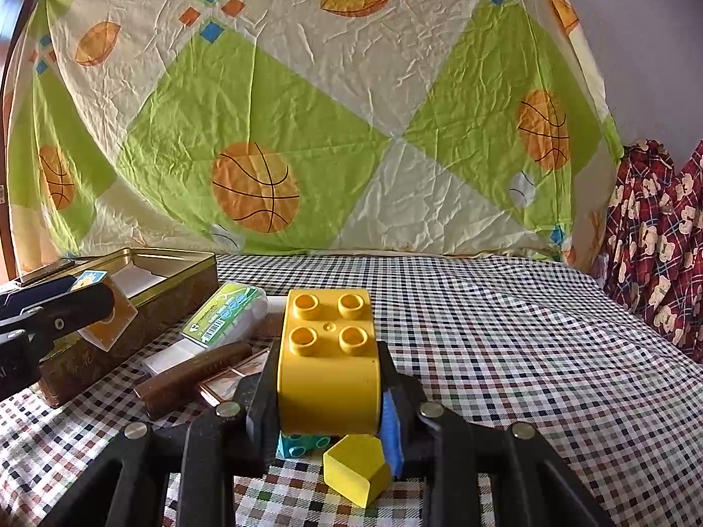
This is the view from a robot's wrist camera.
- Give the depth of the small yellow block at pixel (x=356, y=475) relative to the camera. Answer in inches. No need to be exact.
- Around 5 in
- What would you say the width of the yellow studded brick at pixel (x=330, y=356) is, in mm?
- Around 31 mm
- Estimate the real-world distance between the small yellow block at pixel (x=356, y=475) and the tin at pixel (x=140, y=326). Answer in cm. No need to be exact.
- Around 24 cm
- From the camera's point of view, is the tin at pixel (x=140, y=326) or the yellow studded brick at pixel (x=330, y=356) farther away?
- The tin
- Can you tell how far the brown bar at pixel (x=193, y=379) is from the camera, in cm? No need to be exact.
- Around 20 cm
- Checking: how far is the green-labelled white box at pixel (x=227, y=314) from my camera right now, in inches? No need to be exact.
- Around 10 in
